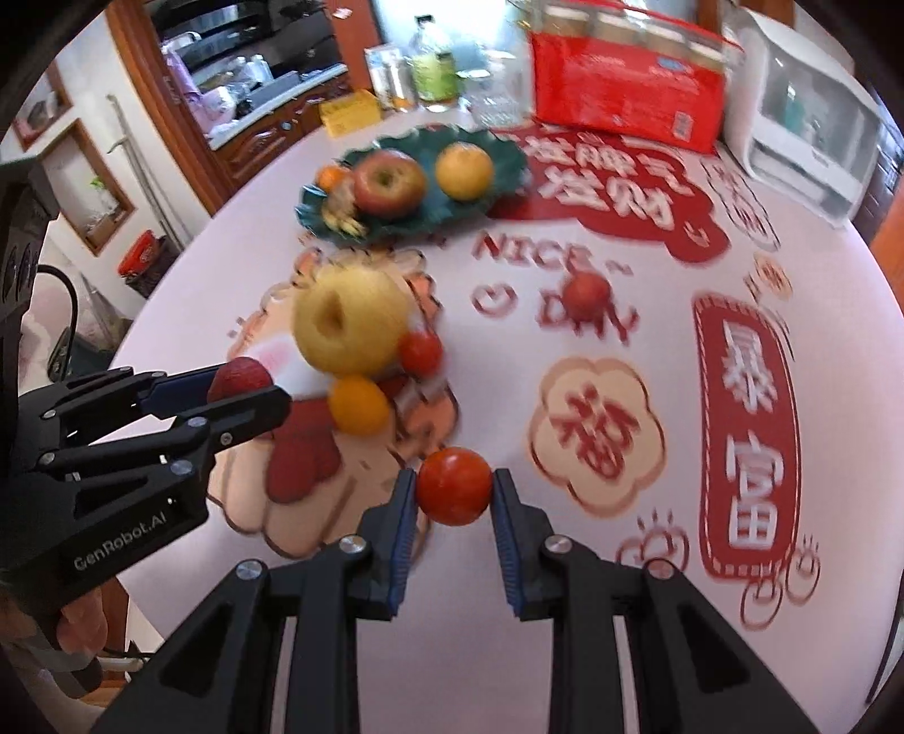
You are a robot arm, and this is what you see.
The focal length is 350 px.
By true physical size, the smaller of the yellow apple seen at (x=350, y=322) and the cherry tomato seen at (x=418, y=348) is the cherry tomato.
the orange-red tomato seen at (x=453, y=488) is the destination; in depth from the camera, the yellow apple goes closer
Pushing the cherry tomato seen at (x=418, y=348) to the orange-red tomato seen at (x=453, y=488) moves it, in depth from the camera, closer
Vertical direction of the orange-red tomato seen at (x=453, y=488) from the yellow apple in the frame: down
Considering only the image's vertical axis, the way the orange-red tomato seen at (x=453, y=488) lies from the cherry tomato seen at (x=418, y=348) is down.
